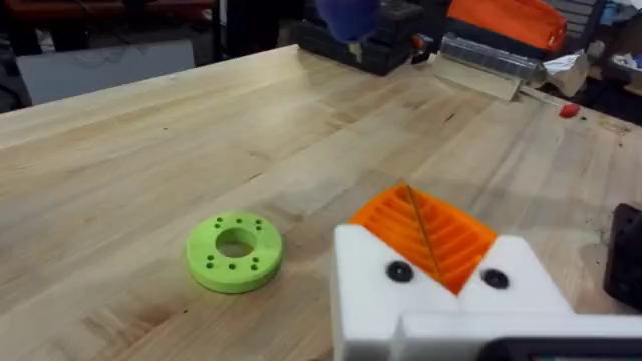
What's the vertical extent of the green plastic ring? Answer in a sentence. Its top is 20 mm up.
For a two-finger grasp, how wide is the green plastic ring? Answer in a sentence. It's about 86 mm across.
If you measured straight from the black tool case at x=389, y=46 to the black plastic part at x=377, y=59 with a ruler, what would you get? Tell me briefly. About 35 mm.
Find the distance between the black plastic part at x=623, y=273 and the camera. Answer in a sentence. It's roughly 389 mm from the lens.
